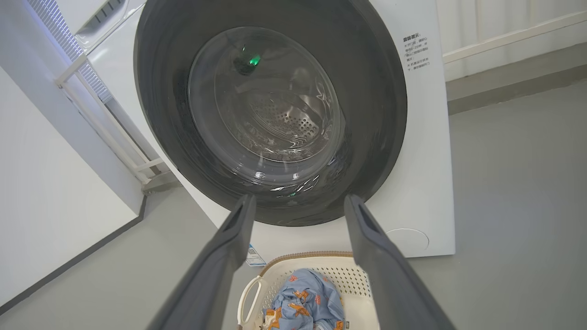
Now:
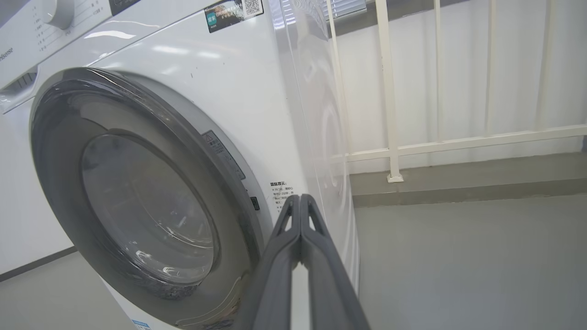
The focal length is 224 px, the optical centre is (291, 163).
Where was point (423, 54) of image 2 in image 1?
out of view
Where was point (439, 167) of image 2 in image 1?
[477, 75]
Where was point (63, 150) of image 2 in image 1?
[173, 60]
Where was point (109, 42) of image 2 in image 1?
out of view
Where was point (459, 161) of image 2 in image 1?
[496, 65]
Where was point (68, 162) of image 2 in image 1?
[175, 75]
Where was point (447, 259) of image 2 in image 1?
[506, 147]
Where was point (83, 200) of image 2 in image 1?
[188, 119]
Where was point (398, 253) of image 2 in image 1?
[456, 153]
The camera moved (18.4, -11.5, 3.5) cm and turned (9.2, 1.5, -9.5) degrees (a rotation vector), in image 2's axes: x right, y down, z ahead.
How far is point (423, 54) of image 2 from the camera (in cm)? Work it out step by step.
In image 1: out of view, so can't triangulate
Depth by eye ≈ 82.5 cm
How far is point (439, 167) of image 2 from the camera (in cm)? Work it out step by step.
In image 1: (477, 75)
Lens distortion: too large to triangulate
Depth by eye ≈ 101.9 cm
